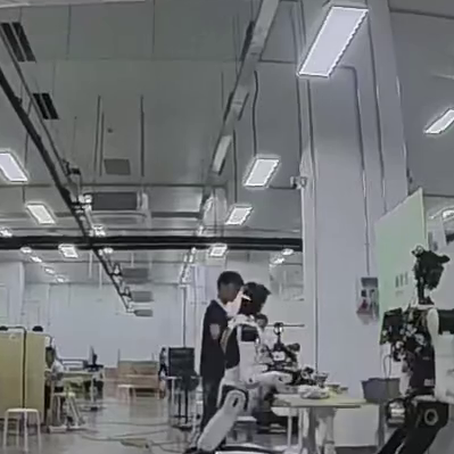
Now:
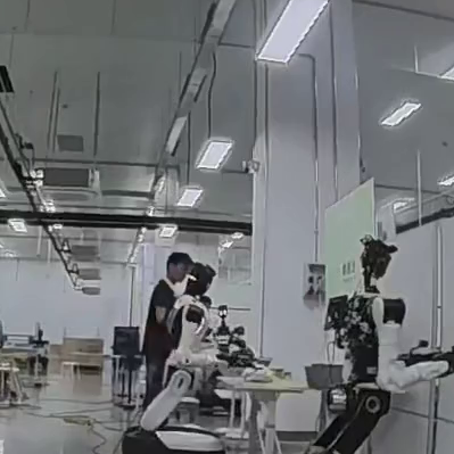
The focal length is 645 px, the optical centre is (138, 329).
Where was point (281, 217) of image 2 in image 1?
[331, 232]
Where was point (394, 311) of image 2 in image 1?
[448, 321]
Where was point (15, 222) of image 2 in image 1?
[65, 247]
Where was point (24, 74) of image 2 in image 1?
[68, 100]
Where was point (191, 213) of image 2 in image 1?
[241, 231]
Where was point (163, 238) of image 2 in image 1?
[213, 258]
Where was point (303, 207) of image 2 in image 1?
[352, 220]
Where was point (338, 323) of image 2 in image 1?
[393, 337]
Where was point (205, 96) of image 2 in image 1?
[249, 113]
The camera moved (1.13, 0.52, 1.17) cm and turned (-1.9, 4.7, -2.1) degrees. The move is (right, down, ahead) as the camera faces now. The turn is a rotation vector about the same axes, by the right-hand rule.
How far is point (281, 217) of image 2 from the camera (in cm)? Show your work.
In image 1: (331, 232)
Lens distortion: too large to triangulate
Estimated depth ≈ 646.7 cm
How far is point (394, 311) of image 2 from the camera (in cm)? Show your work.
In image 1: (448, 321)
Lens distortion: too large to triangulate
Estimated depth ≈ 282.0 cm
